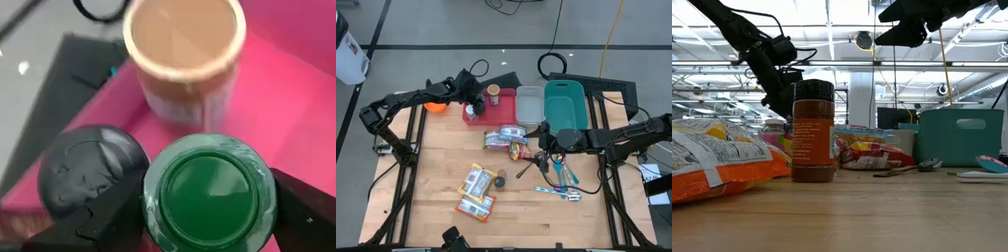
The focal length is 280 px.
Let me know the depth of the black-lidded container near 89,165.
I'd say 10.5 centimeters.
In this picture, how far from the camera is the green-lidded bottle near 209,197?
The green-lidded bottle near 209,197 sits about 8.1 centimeters away.
Need the closer of point 296,176 and point 140,210 to the camera.
That's point 140,210.
please estimate depth for point 256,51
23.2 centimeters.
Estimate the real-world distance between the black-lidded container near 89,165 and point 159,164.
Around 3.2 centimeters.
